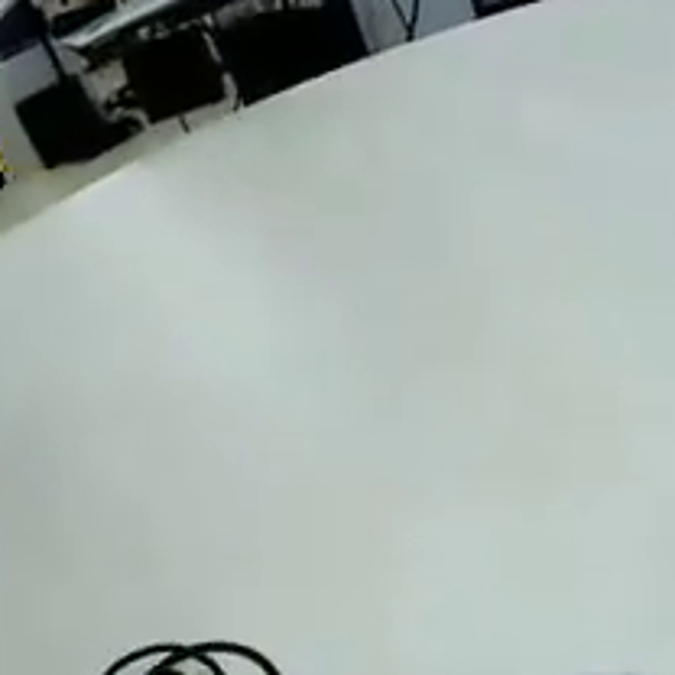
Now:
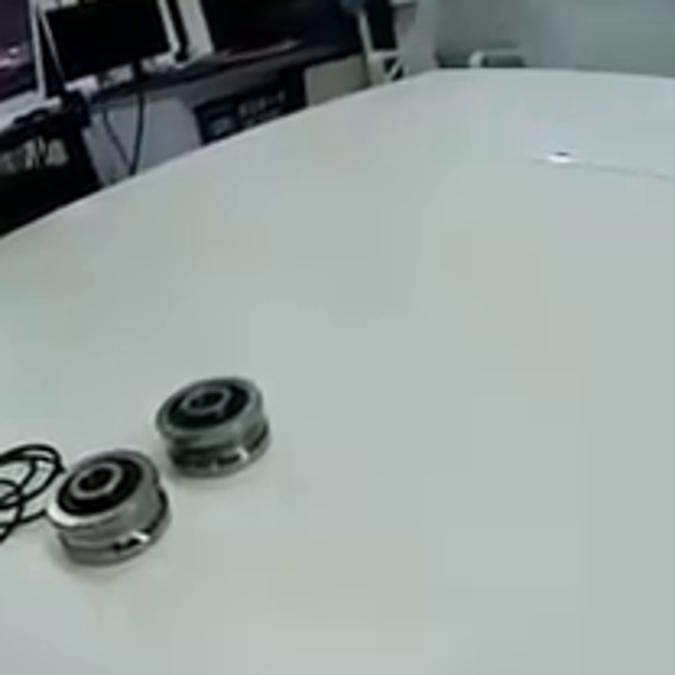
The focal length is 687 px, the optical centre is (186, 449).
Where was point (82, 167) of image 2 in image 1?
[342, 15]
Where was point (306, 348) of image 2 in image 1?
out of view
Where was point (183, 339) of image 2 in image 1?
[538, 426]
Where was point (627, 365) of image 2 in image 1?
out of view
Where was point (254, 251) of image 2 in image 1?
[634, 226]
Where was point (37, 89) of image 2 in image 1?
out of view
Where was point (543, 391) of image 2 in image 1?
out of view
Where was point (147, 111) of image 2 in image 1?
out of view
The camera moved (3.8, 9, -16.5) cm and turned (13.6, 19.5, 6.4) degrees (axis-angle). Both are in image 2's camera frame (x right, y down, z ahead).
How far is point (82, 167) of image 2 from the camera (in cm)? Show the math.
Match in image 1: (342, 15)
Lens distortion: too large to triangulate
Depth ≈ 103.2 cm
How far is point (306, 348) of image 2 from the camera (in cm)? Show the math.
Match in image 1: out of view, so can't triangulate
Depth ≈ 31.9 cm
